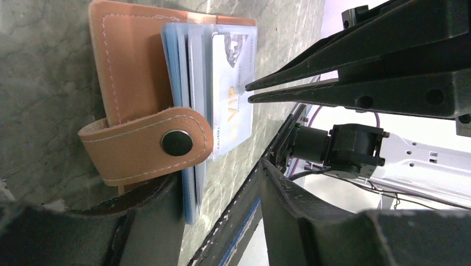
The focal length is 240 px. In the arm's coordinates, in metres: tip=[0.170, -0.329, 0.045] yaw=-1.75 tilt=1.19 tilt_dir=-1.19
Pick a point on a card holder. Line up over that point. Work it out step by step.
Card holder: pixel (121, 138)
Spot straight below the gripper: (180, 151)
Error right in the image ~ -0.059 m
Error up in the image ~ 0.036 m
Image right, in the arm's axes = (cos(yaw), sin(yaw)) = (cos(-1.75), sin(-1.75)) = (-0.178, -0.984)
Image up, in the arm's axes = (-sin(yaw), cos(yaw)) = (0.984, -0.178)
Move = error right * image right + error up * image up = -0.059 * (-0.178, -0.984) + 0.036 * (0.984, -0.178) = (0.046, 0.052) m
Goal = tip + move = (0.170, -0.329) + (0.046, 0.052) = (0.216, -0.277) m
Length of the move = sqrt(0.046**2 + 0.052**2) = 0.069 m
Lined up already (within 0.02 m)? 0.069 >= 0.02, so no
